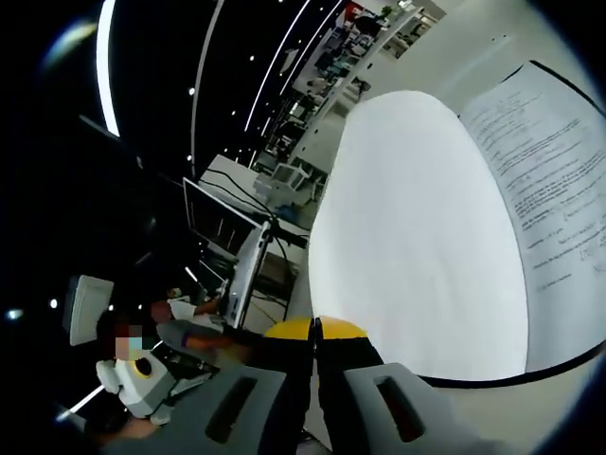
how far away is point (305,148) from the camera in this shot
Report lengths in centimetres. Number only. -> 267.1
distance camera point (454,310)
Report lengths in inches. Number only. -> 5.1
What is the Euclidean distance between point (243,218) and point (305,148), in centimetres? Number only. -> 249.5
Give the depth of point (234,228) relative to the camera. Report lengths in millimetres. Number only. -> 526
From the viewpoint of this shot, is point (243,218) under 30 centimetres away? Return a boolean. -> False
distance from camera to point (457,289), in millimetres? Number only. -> 136
